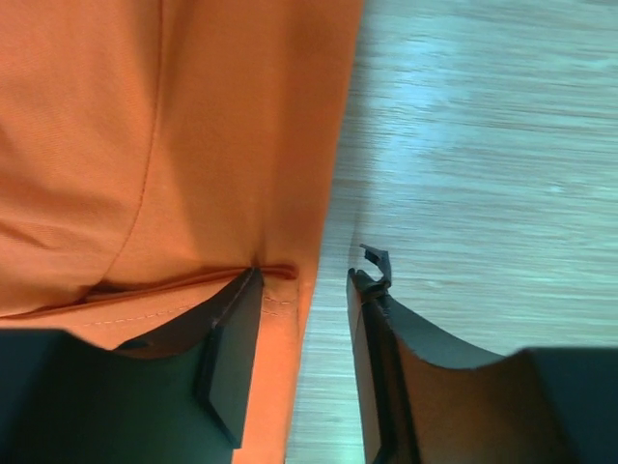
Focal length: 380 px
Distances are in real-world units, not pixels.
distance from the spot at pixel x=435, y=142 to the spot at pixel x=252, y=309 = 8.2 cm
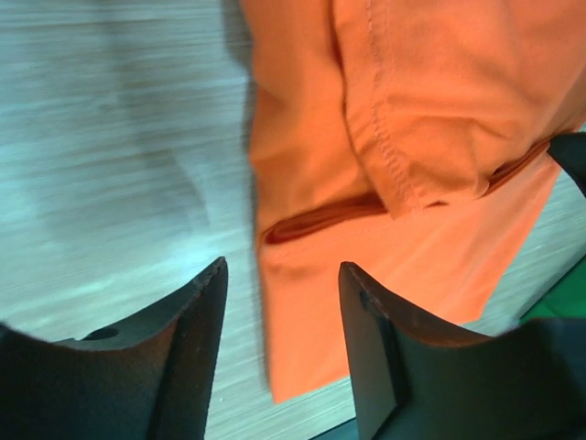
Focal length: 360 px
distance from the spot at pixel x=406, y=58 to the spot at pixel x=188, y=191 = 9.7 cm
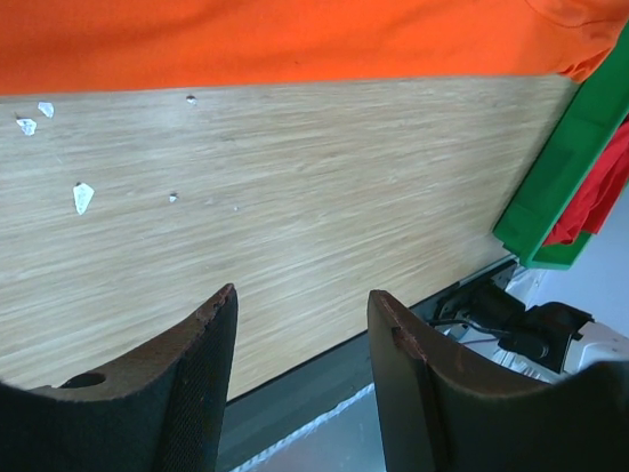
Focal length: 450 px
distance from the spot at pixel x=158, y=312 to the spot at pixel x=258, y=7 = 18.8 cm
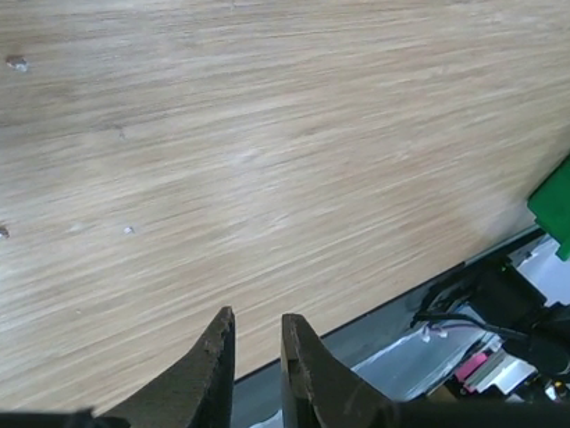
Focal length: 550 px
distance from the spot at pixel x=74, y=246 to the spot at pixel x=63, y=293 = 2.4 cm
